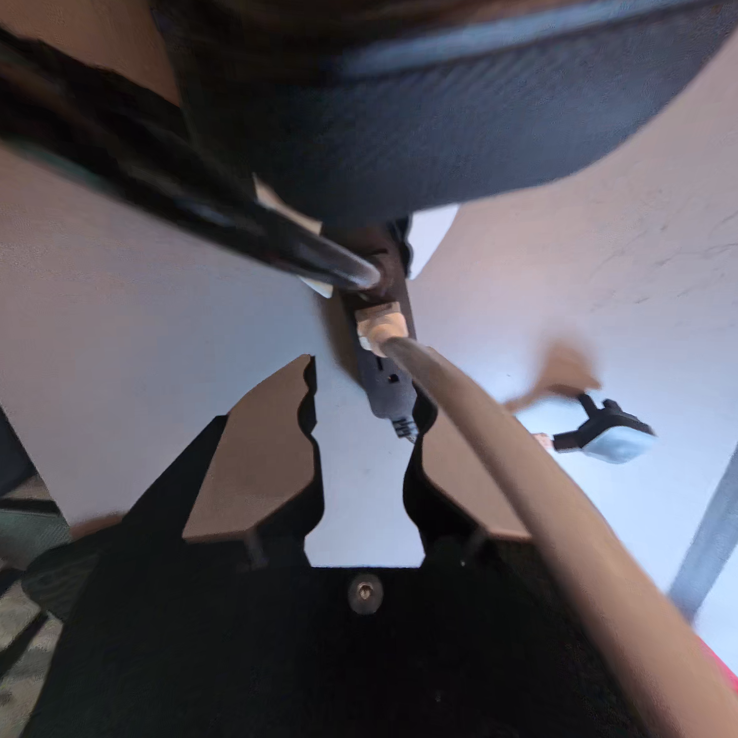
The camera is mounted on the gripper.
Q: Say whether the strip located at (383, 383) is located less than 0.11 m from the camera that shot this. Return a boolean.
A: false
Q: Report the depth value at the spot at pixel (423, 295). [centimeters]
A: Somewhere near 19.9 cm.
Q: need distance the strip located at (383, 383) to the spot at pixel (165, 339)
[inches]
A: It comes to 5.9 in.
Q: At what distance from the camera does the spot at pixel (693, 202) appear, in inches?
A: The spot at pixel (693, 202) sits about 7.1 in away.
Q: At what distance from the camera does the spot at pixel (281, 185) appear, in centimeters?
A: I'd say 3.1 cm.
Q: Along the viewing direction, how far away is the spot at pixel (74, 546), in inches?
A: It's roughly 10.7 in from the lens.
